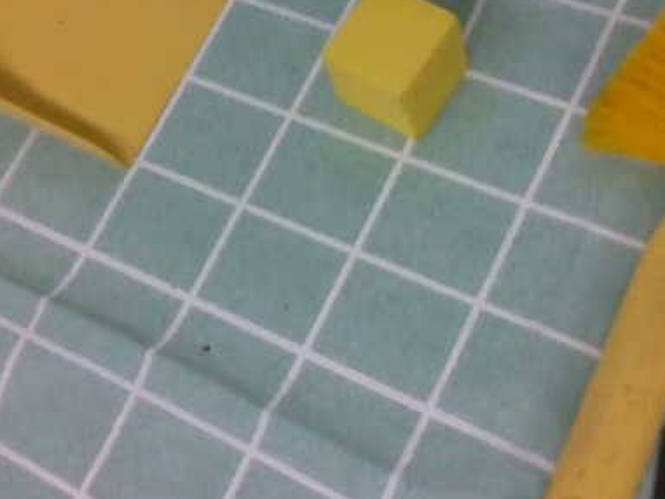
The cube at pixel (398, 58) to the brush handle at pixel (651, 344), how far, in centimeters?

Close to 12.1 cm.

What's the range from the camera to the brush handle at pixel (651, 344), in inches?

That's 12.4 in.

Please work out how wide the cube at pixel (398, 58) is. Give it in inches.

1.8 in or so.

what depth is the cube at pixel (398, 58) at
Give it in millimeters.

350 mm, roughly.

